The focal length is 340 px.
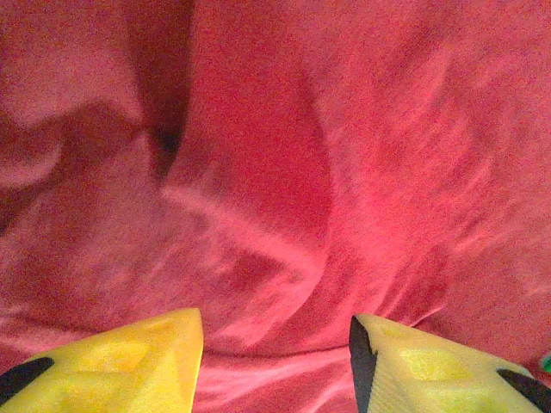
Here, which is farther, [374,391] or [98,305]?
[98,305]

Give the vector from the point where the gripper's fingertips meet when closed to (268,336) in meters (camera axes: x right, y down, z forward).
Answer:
(-0.003, 0.027, 0.066)

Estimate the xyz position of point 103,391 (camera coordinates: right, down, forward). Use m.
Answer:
(-0.030, 0.033, 0.060)

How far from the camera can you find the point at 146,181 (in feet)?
0.333

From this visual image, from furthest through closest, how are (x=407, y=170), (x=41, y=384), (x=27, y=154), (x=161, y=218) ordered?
(x=407, y=170)
(x=161, y=218)
(x=27, y=154)
(x=41, y=384)

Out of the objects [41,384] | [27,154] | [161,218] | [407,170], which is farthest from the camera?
[407,170]

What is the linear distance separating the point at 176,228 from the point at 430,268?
0.159 m

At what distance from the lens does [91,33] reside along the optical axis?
0.079 m

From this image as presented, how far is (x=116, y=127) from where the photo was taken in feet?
0.297

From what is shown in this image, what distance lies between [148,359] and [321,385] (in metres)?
0.160

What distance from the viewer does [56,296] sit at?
10.6 cm

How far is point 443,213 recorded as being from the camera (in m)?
0.181

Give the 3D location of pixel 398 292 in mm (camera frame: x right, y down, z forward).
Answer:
(75, 51, 199)

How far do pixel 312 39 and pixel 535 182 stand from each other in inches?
7.49

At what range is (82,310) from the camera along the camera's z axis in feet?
0.367

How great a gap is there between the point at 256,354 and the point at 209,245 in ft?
0.227

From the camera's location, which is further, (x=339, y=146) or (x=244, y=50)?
(x=339, y=146)

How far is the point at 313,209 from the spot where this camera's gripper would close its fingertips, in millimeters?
51

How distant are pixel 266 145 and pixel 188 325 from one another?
0.058m

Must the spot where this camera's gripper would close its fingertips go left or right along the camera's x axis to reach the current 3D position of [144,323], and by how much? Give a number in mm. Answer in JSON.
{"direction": "left", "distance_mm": 33}

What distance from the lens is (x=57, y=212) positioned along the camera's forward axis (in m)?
0.094

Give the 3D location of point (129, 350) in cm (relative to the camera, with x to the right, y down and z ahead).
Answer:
(-3.1, 3.1, 7.3)

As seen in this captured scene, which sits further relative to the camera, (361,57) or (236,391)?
(236,391)

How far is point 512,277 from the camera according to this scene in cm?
27.0

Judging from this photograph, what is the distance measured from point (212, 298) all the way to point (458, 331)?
0.232 meters

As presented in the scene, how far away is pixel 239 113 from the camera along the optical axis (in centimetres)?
10.0

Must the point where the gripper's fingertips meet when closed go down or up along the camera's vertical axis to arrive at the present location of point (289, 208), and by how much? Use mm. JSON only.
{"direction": "up", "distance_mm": 34}
